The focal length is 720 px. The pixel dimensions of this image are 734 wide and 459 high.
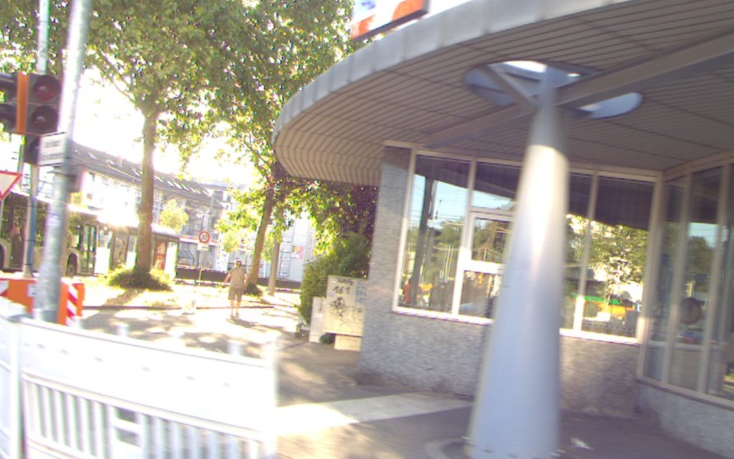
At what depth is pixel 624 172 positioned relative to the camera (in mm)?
8694

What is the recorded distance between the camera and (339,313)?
13.3 meters

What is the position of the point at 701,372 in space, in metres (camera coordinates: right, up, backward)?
(3.73, -1.51, -7.46)

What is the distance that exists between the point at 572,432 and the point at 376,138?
14.0 ft

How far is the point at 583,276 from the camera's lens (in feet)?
28.4

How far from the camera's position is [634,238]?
8.76 meters

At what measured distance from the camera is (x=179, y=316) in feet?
60.5

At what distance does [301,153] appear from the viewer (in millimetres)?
11430

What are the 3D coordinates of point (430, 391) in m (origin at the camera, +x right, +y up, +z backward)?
(0.81, -1.98, -9.00)

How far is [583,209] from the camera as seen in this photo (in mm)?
8952

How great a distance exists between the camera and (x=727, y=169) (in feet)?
24.4

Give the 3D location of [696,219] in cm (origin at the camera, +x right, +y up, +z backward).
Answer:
(375, 14, -776)

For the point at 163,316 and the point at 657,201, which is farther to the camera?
the point at 163,316

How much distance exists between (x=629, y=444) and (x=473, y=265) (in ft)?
10.1

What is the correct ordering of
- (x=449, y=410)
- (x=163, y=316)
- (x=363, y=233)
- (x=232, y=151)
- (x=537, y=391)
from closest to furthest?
(x=537, y=391) < (x=449, y=410) < (x=363, y=233) < (x=163, y=316) < (x=232, y=151)

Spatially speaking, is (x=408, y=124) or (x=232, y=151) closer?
(x=408, y=124)

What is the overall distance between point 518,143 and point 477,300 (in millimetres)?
2035

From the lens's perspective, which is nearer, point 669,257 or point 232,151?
point 669,257

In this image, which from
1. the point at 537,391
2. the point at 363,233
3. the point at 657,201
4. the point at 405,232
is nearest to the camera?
the point at 537,391

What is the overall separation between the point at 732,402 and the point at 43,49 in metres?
7.66

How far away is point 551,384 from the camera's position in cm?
573

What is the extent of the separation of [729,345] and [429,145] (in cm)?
408

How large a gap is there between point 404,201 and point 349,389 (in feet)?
7.84
